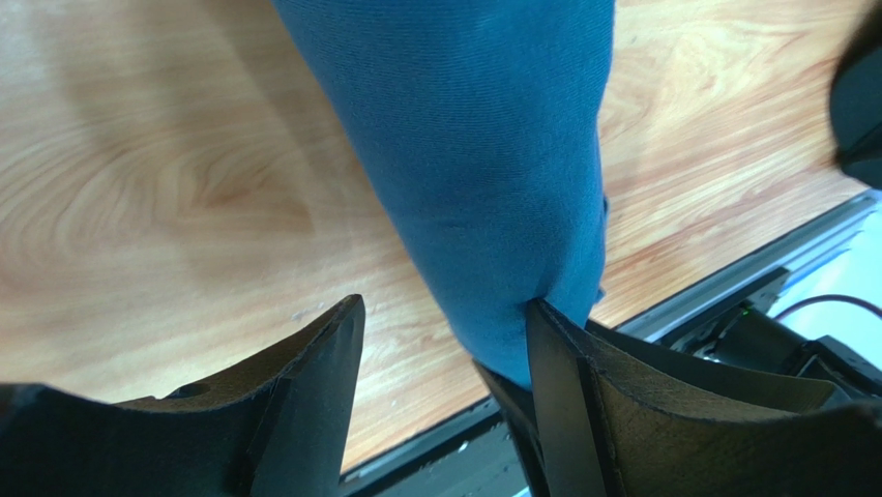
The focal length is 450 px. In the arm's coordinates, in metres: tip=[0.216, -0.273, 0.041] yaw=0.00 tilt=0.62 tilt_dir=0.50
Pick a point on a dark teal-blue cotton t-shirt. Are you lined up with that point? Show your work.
Dark teal-blue cotton t-shirt: pixel (487, 155)
Where the gripper would land if lowered vertically: (394, 251)
Error right in the image ≈ 0.005 m
Error up in the image ≈ 0.056 m
Image right, in the arm's axes = (cos(yaw), sin(yaw)) = (cos(0.00), sin(0.00)) = (1.000, 0.000)
Image up, in the arm's axes = (-sin(yaw), cos(yaw)) = (0.000, 1.000)
Move = error right × image right + error up × image up = 0.005 × (1.000, 0.000) + 0.056 × (0.000, 1.000) = (0.005, 0.056) m
New position = tip + move = (0.216, -0.273) + (0.005, 0.056) = (0.221, -0.217) m
Distance to move = √(0.005² + 0.056²) = 0.056 m
Lined up (within 0.02 m)? 0.056 ≥ 0.02, so no
